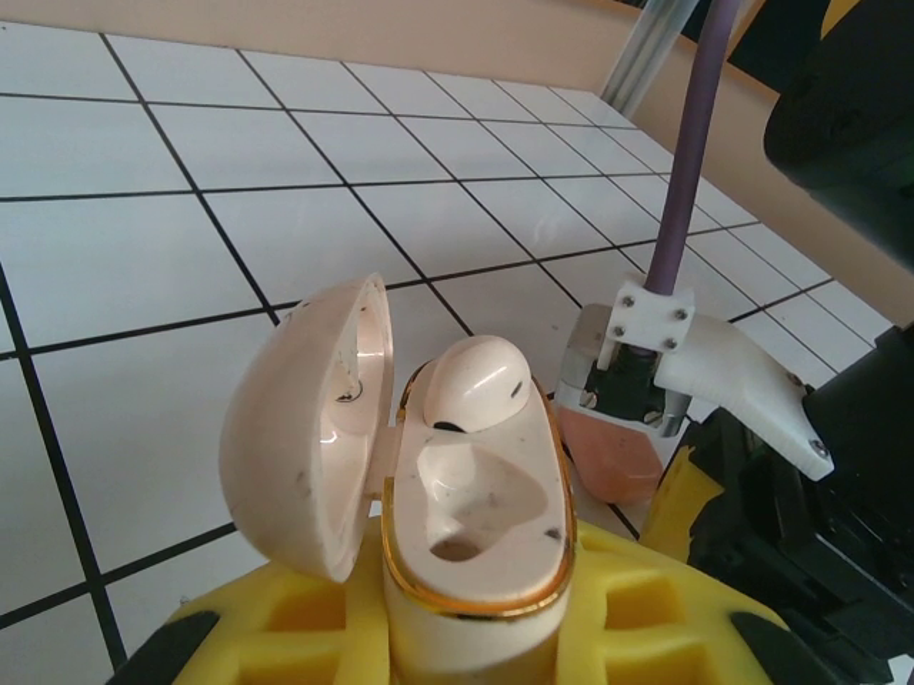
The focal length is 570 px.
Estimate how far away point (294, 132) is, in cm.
40.9
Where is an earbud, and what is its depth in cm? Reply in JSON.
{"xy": [480, 381], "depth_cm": 8.0}
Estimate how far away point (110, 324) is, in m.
0.24
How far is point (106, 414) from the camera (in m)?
0.21
